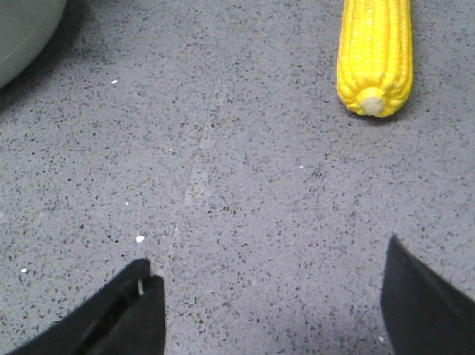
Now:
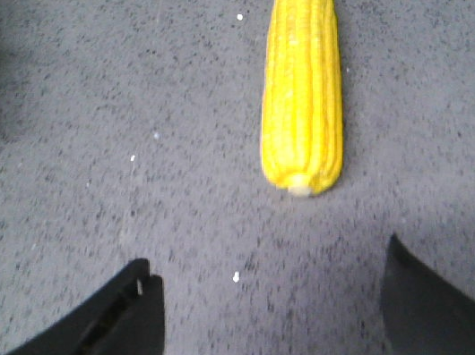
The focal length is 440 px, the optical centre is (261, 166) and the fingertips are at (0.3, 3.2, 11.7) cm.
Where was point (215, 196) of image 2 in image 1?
[288, 118]
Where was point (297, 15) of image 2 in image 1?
out of view
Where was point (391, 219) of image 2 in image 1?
[451, 147]
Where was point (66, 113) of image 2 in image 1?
[160, 46]
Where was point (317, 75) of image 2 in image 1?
[394, 12]
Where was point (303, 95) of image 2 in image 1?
[382, 24]
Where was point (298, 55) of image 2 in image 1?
out of view
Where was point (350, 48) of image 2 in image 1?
[416, 15]
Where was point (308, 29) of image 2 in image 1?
out of view
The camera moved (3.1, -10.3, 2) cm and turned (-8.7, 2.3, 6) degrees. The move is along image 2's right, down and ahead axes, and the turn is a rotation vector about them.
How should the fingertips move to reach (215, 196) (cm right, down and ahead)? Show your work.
Same point in image 1: (288, 118)
Lens distortion: small
Without the rotation = (288, 118) rotated by (8.7, -2.3, -6) degrees = (262, 47)
Disparity in y = 47 - 196 = -149 px
Pixels from centre = 47 - 166 = -119 px
Depth = (focal length × move down - pixels from centre × move ahead) / disparity = (440 × (-10.3) - (-119) × 2) / (-149) = (-4532 - (-238)) / (-149) = -4294 / (-149) = 28.8 cm
Right of the camera = (x - centre x) × depth / focal length = (215 - 261) × 28.8 / 440 = -3.0 cm
Down from the camera = (y - centre y) × depth / focal length = (196 - 166) × 28.8 / 440 = 2.0 cm
From the fingertips = (right, down, depth) - fingertips = (-3.0, 2.0, 28.8) - (0.3, 3.2, 11.7) = (-3.3, -1.2, 17.1) cm
Between the fingers? no
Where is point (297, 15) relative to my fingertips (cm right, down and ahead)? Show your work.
Same point in image 1: out of view, so can't triangulate
Depth by eye ≈ 28.2 cm
Right of the camera = (x - centre x) × depth / focal length = (297 - 261) × 28.2 / 440 = 2.3 cm
Down from the camera = (y - centre y) × depth / focal length = (15 - 166) × 28.2 / 440 = -9.7 cm
From the fingertips = (right, down, depth) - fingertips = (2.3, -9.7, 28.2) - (0.3, 3.2, 11.7) = (2.0, -12.9, 16.5) cm
Between the fingers? no
